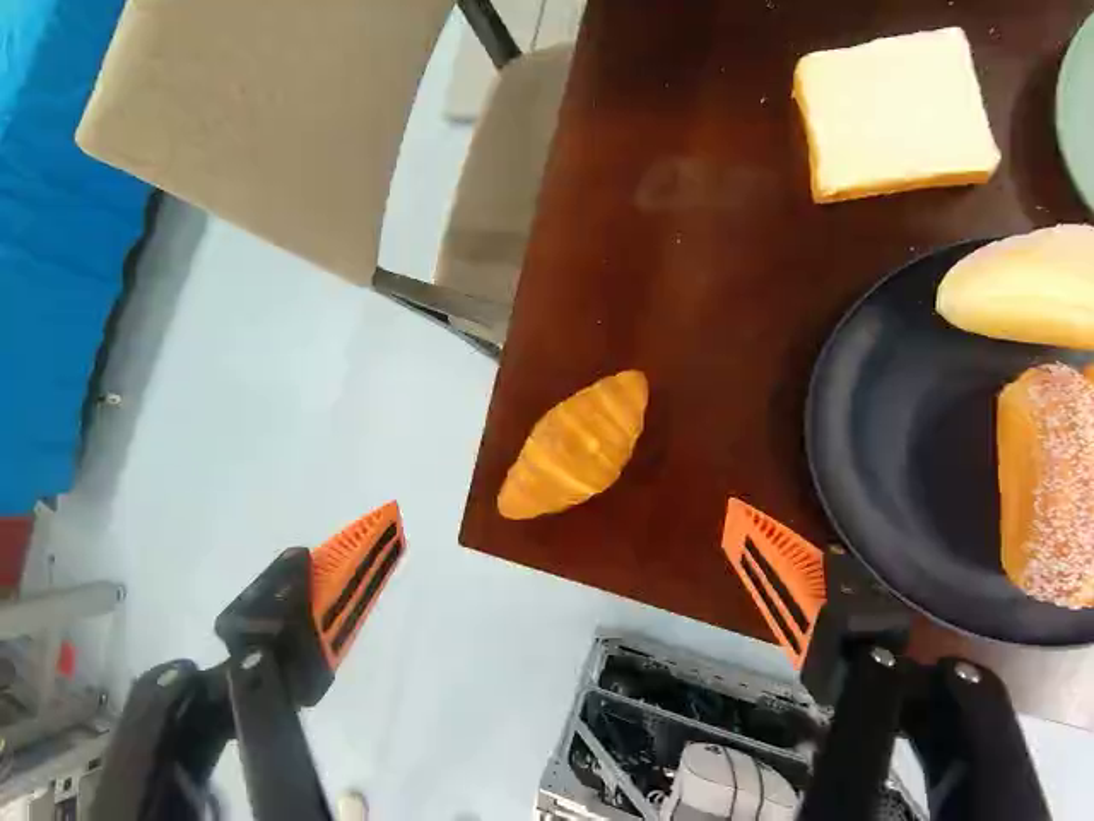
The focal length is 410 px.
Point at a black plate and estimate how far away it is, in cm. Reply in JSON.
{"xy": [874, 464], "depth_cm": 27.2}
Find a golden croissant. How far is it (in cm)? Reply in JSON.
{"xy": [576, 448], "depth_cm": 28.0}
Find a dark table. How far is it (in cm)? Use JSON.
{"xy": [686, 293], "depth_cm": 31.6}
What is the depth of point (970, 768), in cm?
7.9
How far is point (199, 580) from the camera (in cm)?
134.8
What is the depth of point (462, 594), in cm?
113.7
